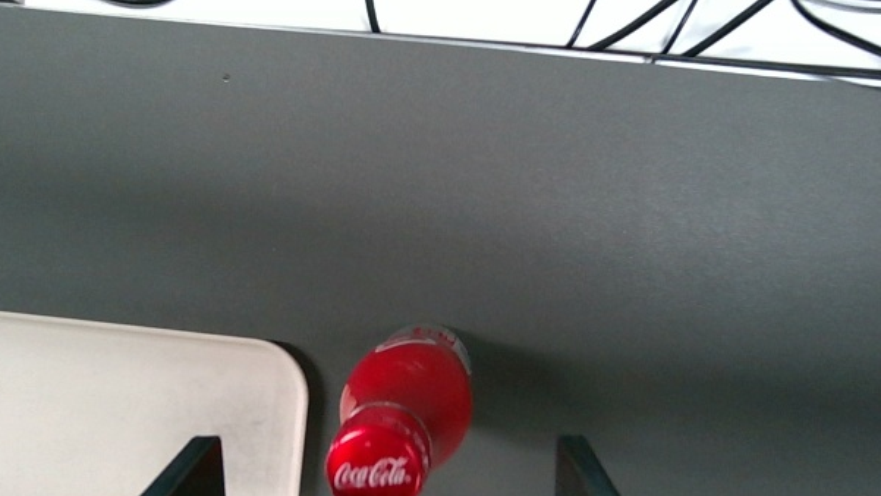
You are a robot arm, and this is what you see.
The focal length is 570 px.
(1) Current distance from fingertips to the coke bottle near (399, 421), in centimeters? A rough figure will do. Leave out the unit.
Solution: 2
